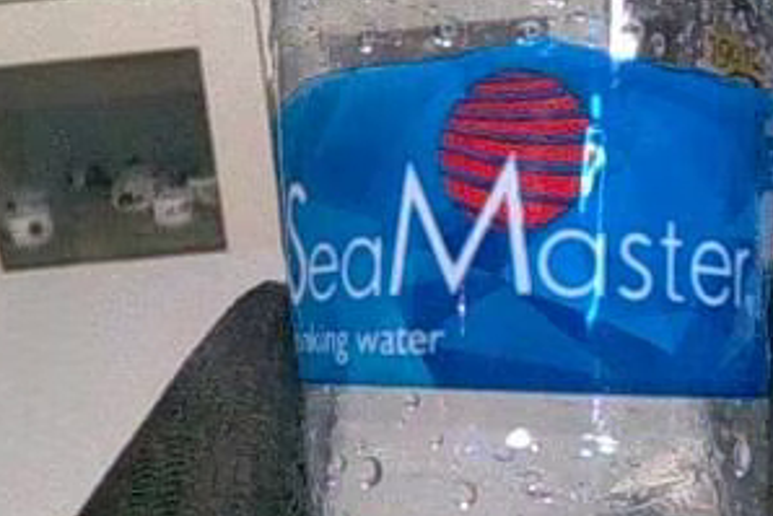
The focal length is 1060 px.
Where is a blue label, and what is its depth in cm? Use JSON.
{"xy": [535, 216], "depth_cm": 7.7}
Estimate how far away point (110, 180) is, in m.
1.12
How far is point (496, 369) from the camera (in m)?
0.08
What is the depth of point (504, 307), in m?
0.08
